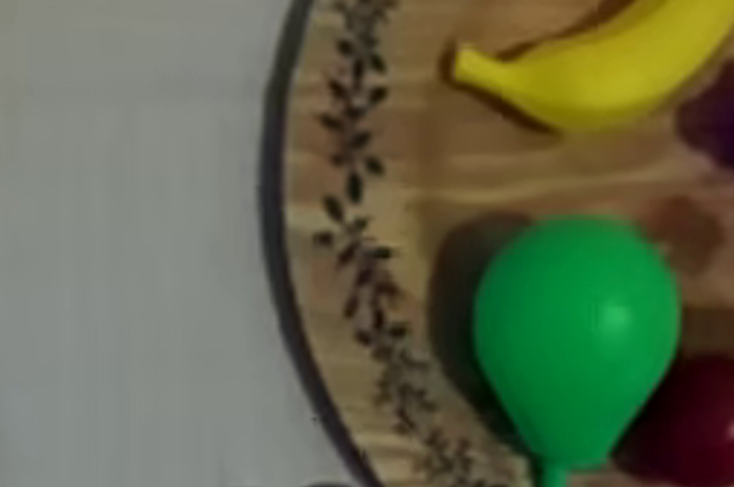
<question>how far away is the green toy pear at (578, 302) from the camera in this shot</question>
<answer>About 33.7 cm.</answer>
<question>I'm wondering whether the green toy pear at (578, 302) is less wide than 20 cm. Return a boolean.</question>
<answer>True</answer>
